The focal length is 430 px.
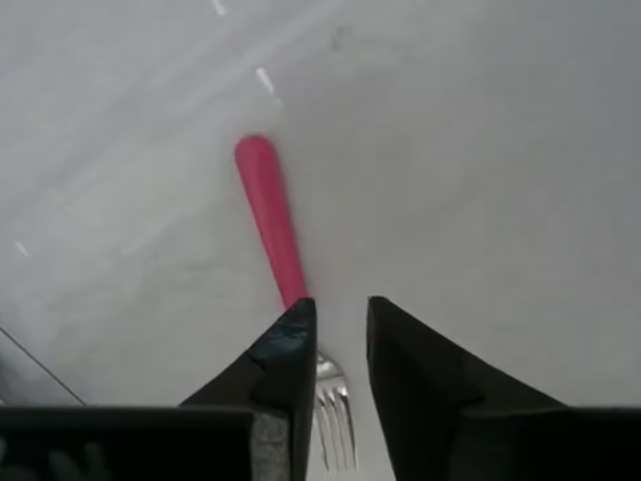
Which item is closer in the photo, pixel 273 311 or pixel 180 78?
pixel 180 78

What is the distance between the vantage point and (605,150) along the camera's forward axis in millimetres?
214

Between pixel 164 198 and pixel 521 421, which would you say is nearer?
pixel 521 421

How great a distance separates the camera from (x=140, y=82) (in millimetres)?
197

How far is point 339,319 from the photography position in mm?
240

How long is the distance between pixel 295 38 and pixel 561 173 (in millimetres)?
143

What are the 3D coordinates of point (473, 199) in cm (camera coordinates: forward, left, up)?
(22.0, -7.6, 2.0)

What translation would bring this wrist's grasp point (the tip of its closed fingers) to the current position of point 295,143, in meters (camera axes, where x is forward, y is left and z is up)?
(0.099, 0.016, 0.067)

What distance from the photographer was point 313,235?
8.81 inches

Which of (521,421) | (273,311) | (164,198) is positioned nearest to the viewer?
(521,421)

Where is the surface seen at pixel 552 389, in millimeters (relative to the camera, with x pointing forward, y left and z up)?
(258, -135, -87)

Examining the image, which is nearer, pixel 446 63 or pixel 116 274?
pixel 446 63

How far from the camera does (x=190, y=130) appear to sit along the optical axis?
0.205 metres

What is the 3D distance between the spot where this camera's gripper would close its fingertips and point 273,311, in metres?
0.132

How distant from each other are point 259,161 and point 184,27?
0.068 meters

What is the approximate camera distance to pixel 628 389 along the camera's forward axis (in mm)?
259

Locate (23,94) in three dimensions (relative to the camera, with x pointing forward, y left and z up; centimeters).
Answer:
(19.7, 14.2, 7.0)

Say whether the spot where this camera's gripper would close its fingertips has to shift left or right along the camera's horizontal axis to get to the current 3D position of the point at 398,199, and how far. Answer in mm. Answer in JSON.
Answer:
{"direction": "right", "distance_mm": 35}

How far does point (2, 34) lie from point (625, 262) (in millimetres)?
325

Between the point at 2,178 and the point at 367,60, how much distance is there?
0.624 ft

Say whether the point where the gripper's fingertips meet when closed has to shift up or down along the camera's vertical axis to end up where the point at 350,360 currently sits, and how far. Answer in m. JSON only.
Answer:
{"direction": "down", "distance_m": 0.048}

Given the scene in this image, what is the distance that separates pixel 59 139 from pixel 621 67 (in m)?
0.265

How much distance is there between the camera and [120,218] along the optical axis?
8.57 inches

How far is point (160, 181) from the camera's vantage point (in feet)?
0.696

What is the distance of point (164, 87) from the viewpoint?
7.80 inches

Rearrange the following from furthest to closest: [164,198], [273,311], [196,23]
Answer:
[273,311], [164,198], [196,23]

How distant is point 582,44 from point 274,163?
14.8 centimetres
